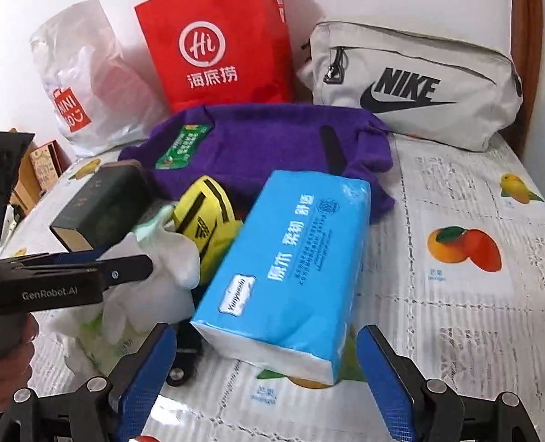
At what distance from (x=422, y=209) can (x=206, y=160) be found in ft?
0.939

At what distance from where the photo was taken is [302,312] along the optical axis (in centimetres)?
14.8

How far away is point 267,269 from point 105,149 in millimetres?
508

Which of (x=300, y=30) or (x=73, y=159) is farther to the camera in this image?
(x=73, y=159)

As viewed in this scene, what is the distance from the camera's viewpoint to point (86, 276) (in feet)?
0.427

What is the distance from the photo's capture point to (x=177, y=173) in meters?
0.314

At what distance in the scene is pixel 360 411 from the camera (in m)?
0.145

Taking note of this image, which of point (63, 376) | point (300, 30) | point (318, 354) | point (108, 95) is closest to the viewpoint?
point (318, 354)

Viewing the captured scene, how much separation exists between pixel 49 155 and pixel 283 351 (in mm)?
986

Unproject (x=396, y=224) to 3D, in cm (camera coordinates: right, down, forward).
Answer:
(12.1, 0.1, 25.6)

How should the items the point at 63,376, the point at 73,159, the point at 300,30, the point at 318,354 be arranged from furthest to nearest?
1. the point at 73,159
2. the point at 300,30
3. the point at 63,376
4. the point at 318,354

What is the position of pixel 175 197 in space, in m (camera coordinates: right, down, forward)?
(-0.119, -0.031, 0.334)

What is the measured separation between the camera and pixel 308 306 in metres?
0.149

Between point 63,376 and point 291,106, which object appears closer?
point 63,376

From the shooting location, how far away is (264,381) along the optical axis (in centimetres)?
17.1

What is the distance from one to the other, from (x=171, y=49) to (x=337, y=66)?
0.917 feet

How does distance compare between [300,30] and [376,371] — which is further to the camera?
[300,30]

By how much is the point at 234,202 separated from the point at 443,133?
31.4 centimetres

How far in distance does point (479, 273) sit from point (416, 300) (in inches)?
2.92

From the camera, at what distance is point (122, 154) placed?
0.374 meters

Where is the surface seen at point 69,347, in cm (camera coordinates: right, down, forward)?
(-16.5, 9.7, 16.8)

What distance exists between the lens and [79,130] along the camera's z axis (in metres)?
0.449

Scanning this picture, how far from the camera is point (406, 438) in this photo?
55 mm
